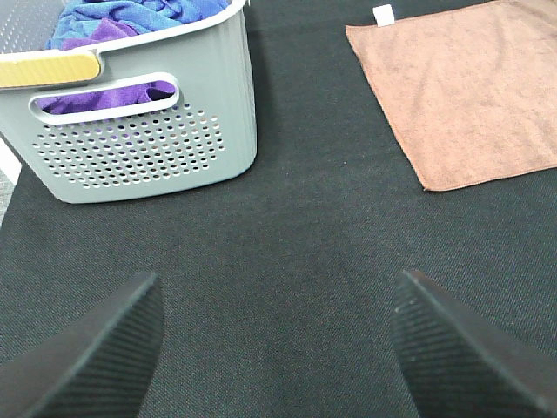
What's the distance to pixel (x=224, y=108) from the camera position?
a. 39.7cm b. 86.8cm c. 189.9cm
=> a.
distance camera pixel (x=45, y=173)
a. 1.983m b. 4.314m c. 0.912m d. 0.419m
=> d.
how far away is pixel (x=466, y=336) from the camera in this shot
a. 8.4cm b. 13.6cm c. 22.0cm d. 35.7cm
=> a.
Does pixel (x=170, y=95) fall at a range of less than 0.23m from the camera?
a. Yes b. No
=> b.
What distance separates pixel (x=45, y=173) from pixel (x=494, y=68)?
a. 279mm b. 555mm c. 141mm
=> b.
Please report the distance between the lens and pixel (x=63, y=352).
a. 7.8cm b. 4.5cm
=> a.
